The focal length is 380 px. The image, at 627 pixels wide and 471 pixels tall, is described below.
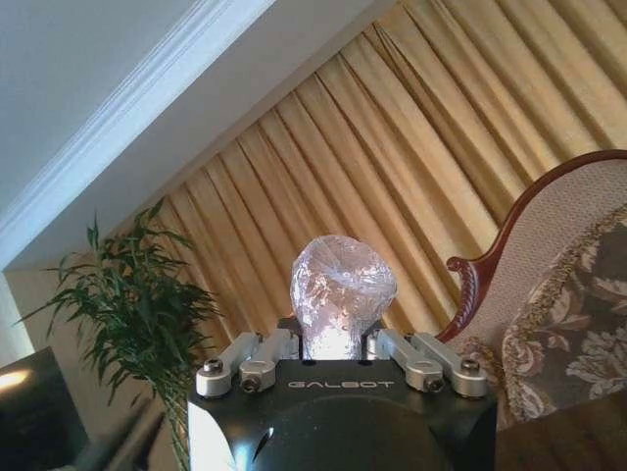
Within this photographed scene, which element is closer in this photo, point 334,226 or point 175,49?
point 175,49

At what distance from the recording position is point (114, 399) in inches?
100.34

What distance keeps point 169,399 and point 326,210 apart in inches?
54.19

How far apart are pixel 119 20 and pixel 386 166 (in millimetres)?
1497

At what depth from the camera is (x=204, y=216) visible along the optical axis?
2767 millimetres

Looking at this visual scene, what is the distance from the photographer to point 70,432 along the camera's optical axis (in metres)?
2.07

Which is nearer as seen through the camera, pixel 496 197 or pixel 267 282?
pixel 496 197

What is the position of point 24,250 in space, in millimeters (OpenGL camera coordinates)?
(-1778, -80, -2367)

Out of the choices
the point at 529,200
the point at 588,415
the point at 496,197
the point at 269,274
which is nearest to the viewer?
the point at 588,415

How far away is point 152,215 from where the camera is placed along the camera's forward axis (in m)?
2.21

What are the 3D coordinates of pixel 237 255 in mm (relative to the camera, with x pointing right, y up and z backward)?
(-497, -123, -2669)

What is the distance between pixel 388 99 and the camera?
221.3 centimetres

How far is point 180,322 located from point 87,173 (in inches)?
38.04

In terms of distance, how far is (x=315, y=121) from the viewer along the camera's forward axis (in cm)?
240.4

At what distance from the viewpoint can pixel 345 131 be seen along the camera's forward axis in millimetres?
2329

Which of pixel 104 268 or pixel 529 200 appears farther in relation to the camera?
pixel 104 268

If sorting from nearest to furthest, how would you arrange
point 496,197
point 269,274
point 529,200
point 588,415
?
point 588,415, point 529,200, point 496,197, point 269,274

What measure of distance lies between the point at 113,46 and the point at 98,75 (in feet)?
0.58

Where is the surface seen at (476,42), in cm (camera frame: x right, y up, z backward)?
(90.5, 105.4, -205.3)

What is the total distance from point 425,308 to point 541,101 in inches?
48.87

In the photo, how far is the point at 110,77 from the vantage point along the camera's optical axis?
1.87 metres

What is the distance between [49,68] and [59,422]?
5.943 feet

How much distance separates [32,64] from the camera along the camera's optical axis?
162.0 centimetres
